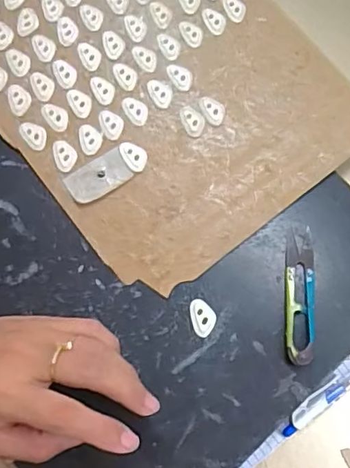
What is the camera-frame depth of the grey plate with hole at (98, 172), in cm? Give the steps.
Edge pixels: (69, 195), (124, 161)
True span across the view ≈ 4.8 cm
Apparent span = sqrt((124 - 69)^2 + (195 - 161)^2) = 65 px
Focal length ≈ 520 px
Depth = focal length * true span / apparent span = 520 * 4.8 / 65 = 38.4 cm
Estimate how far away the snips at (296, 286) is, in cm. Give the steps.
Edge pixels: (295, 229), (295, 365)
True span across the view ≈ 9.7 cm
Apparent span = 365 - 229 = 136 px
Depth = focal length * true span / apparent span = 520 * 9.7 / 136 = 37.1 cm
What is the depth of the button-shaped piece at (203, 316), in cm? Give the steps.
Edge pixels: (196, 298), (206, 337)
True span across the view ≈ 2.8 cm
Apparent span = sqrt((206 - 196)^2 + (337 - 298)^2) = 40 px
Depth = focal length * true span / apparent span = 520 * 2.8 / 40 = 36.4 cm
